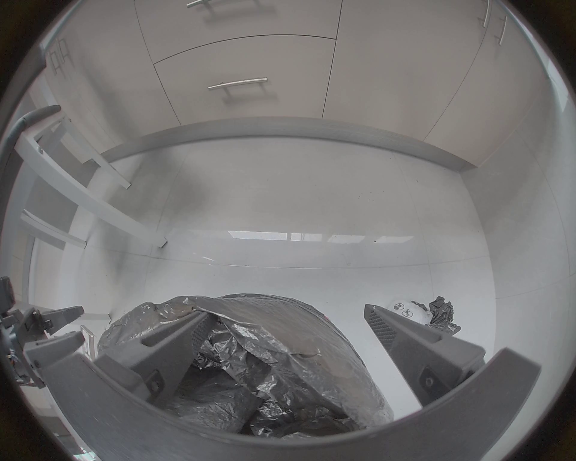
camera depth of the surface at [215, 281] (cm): 32.8
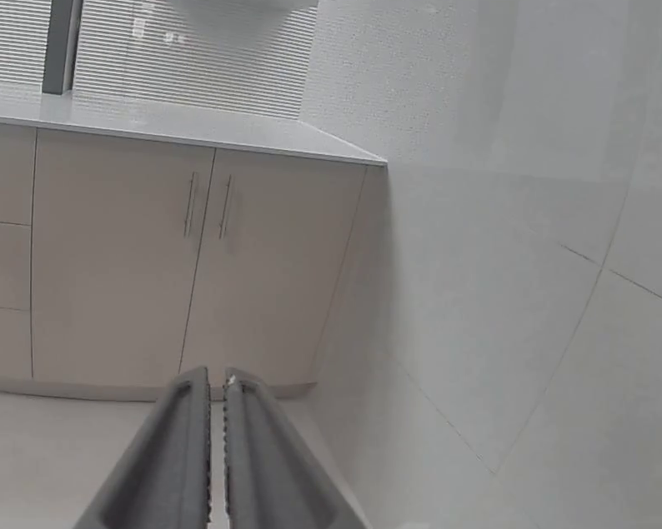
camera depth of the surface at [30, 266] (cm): 80.4
